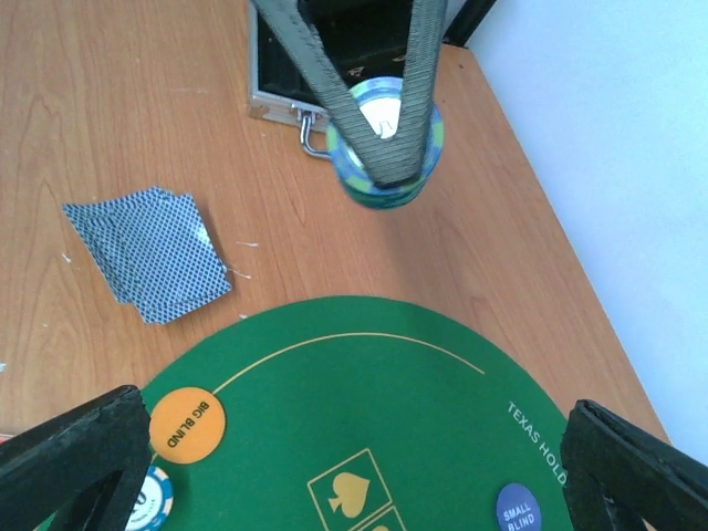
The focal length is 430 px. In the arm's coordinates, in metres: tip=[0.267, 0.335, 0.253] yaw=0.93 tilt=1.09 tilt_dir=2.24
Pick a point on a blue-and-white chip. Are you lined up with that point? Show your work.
Blue-and-white chip: at (153, 503)
Spot straight below the gripper: (200, 482)
Gap right in the picture ≈ -0.028 m
Gap up in the picture ≈ -0.013 m
Picture right, in the arm's axes = (cos(yaw), sin(yaw)) = (cos(0.93), sin(0.93)) = (0.598, 0.802)
Picture up, in the arm's axes = (-sin(yaw), cos(yaw)) = (-0.802, 0.598)
Move = gap right * picture right + gap up * picture up = -0.028 * (0.598, 0.802) + (-0.013) * (-0.802, 0.598) = (-0.006, -0.030) m
New position = tip + move = (0.267, 0.335) + (-0.006, -0.030) = (0.261, 0.305) m
Length of the move = sqrt((-0.006)^2 + (-0.030)^2) = 0.031 m
Lined up (within 0.02 m)? 0.031 >= 0.02, so no
